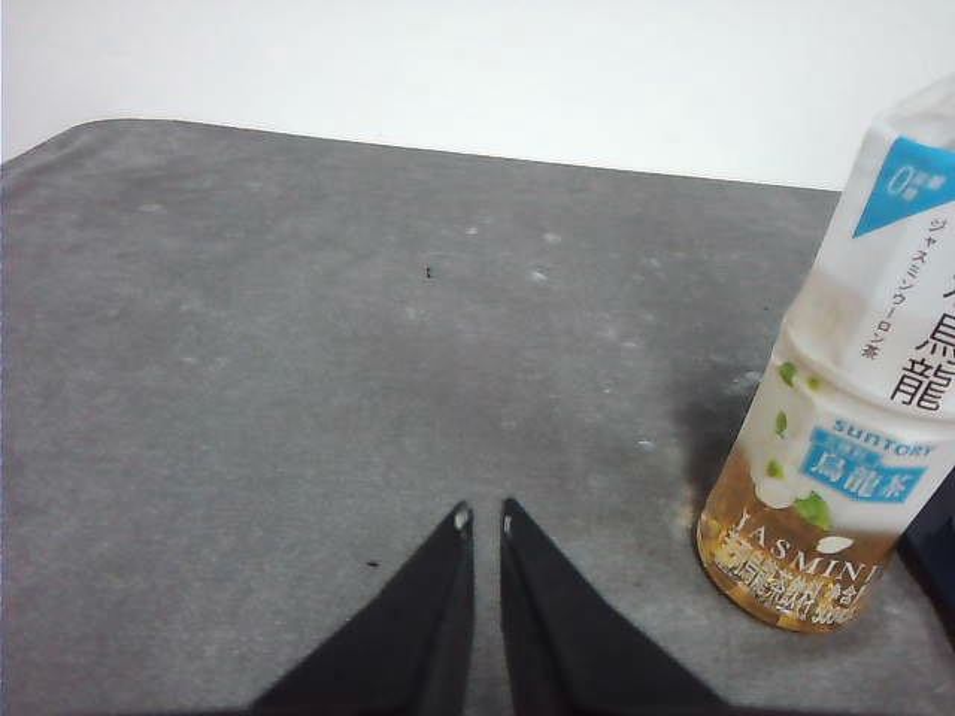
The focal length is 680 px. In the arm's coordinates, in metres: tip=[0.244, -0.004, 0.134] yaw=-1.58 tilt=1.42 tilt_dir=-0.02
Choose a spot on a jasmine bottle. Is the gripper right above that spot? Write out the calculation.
Jasmine bottle: at (845, 390)
Going straight down, the gripper lands: below the picture
Error right in the picture ≈ 0.104 m
Error up in the picture ≈ 0.076 m
Picture right, in the arm's axes = (cos(yaw), sin(yaw)) = (cos(-1.58), sin(-1.58)) = (-0.009, -1.000)
Picture up, in the arm's axes = (-sin(yaw), cos(yaw)) = (1.000, -0.009)
Move = error right × picture right + error up × picture up = 0.104 × (-0.009, -1.000) + 0.076 × (1.000, -0.009) = (0.075, -0.105) m
New position = tip + move = (0.244, -0.004) + (0.075, -0.105) = (0.319, -0.109) m
Distance to move = √(0.075² + (-0.105)²) = 0.129 m
Lined up (within 0.02 m)? 0.129 ≥ 0.02, so no
